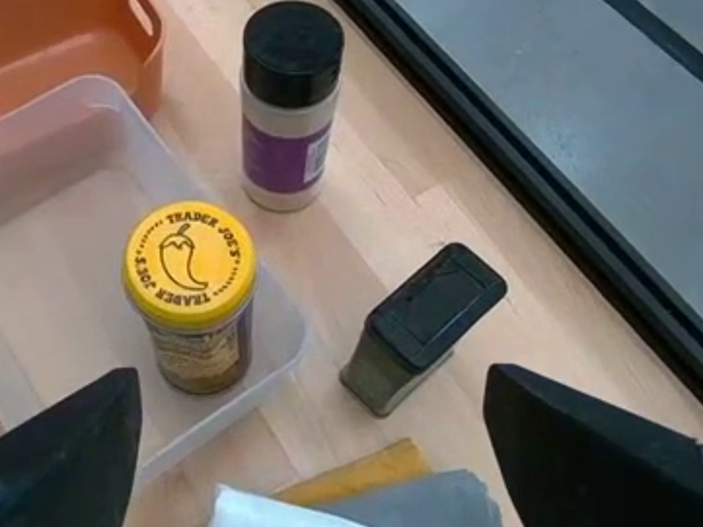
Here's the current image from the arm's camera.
How far would I have to move to get from point <168, 421> to point <690, 397> in a straight line in centimetres? Leave out the unit.
26.8
Point <335, 179> — depth in centimetres? Leave out the unit.
38.4
Of point <139, 117> and point <606, 104>, which is a longer way from the camera?
point <606, 104>
Which of the two, point <335, 197> or point <437, 261>, is further from the camera?
point <335, 197>
camera-to-point <690, 397> minus camera-to-point <168, 421> in centimetres? Leave out the unit.
4.9
Checking: how far is point <437, 261> from point <606, 104> in centimetres? Leave out the unit.
151.6
